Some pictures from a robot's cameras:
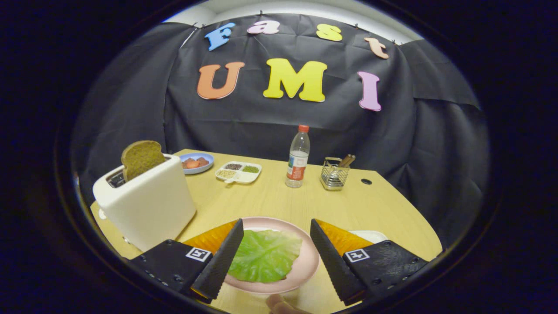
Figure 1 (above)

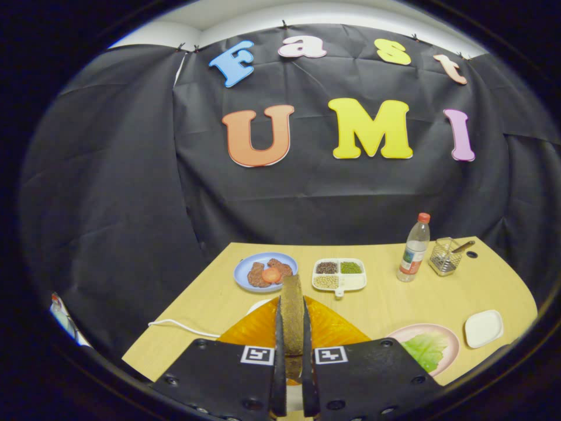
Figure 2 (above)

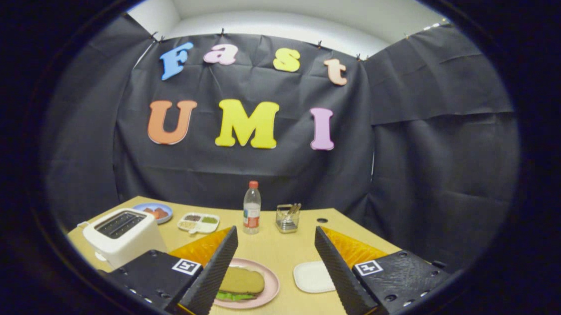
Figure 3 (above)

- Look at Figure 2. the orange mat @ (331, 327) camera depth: 8.6 cm.
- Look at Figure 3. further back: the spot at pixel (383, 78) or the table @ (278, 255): The spot at pixel (383, 78).
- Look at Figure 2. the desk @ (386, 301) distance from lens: 37.6 cm.
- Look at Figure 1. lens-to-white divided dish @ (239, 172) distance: 52.7 cm.
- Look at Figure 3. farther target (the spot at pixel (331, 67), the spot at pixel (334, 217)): The spot at pixel (331, 67).
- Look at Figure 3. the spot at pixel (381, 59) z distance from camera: 85.6 cm.
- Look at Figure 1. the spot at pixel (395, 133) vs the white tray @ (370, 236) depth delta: 46.5 cm.
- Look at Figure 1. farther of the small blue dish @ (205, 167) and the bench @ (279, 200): The small blue dish.
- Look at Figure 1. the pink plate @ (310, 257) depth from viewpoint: 19.0 cm.
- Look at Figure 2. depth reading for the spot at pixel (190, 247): 84.7 cm.
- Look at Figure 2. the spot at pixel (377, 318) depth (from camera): 32.8 cm.
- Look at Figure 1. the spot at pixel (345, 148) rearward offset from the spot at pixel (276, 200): 40.1 cm.
